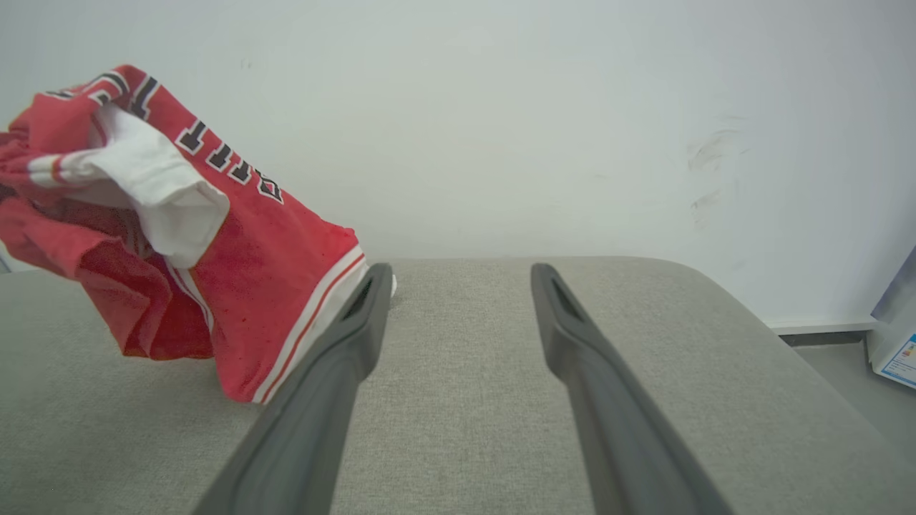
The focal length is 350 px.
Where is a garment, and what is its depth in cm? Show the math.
Location: (215, 269)
Edge pixels: (100, 312), (228, 146)
Span in the image = sqrt((228 - 100)^2 + (312 - 146)^2) = 210 px
Physical span ≈ 12.2 cm
Depth = focal length * physical span / span in the image = 350 * 12.2 / 210 = 20.3 cm
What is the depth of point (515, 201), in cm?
60.9
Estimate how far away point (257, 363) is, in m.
0.242
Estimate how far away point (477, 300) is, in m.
0.389
